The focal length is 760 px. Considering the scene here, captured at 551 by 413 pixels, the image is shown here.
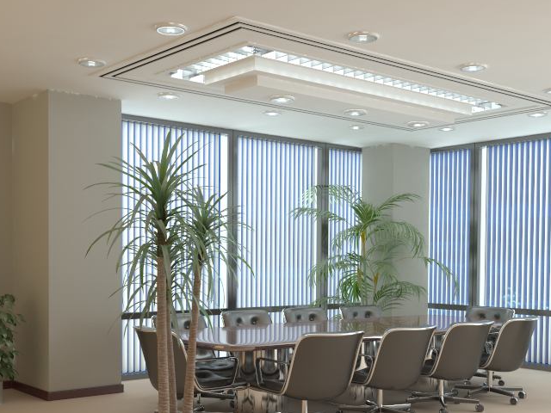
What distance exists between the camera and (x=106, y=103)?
7.88 metres

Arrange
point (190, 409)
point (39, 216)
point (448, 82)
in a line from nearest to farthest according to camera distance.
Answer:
point (190, 409) < point (448, 82) < point (39, 216)

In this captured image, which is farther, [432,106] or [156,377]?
[432,106]

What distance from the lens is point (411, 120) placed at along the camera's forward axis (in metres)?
8.05

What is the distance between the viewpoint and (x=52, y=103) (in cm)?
750

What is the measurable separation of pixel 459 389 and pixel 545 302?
234 centimetres

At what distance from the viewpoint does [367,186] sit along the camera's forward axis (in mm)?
11035

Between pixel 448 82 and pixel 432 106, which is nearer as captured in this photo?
pixel 448 82

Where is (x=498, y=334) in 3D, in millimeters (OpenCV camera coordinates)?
(2149, 1230, 7240)

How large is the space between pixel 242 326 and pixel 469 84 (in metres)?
3.11

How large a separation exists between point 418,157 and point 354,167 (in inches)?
37.0

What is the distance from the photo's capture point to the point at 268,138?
33.1ft

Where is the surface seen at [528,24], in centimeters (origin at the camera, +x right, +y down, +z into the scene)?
(175, -125, 543)

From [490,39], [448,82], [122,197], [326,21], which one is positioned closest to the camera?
[326,21]

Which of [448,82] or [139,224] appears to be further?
[139,224]

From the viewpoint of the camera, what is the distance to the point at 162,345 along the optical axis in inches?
150

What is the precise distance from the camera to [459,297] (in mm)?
10888

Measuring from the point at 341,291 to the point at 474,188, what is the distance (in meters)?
2.39

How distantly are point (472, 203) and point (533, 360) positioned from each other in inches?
90.7

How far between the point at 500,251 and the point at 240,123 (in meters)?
4.02

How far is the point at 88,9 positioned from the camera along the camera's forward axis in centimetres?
516

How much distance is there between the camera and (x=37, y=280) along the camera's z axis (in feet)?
24.8

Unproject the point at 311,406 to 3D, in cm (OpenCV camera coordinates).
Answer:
(34, 191, 710)
